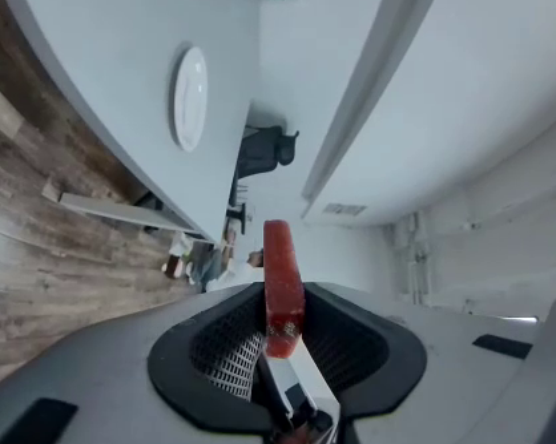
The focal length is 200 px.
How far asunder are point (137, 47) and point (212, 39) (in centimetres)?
25.0

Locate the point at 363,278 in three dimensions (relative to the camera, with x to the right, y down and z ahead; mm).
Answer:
(1342, 922, 3063)

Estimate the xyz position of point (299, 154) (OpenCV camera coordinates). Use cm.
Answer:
(20.8, -62.8, 180.4)

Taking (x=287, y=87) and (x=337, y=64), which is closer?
(x=337, y=64)

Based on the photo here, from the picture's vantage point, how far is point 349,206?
8.407 feet

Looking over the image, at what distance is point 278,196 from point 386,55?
213.9 cm

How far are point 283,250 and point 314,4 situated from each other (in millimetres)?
1097

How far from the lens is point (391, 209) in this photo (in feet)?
8.325

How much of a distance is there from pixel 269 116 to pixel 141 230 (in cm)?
127.0

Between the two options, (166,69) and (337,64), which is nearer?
(166,69)

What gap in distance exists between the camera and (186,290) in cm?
232.9

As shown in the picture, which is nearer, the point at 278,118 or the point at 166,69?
the point at 166,69

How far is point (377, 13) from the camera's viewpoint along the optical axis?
57.2 cm

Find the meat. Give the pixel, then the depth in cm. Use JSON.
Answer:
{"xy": [282, 281], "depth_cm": 10.6}

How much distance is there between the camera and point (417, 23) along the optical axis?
0.504 m

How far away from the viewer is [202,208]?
47.5 cm

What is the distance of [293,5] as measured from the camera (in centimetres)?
59.4

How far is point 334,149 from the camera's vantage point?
5.452ft
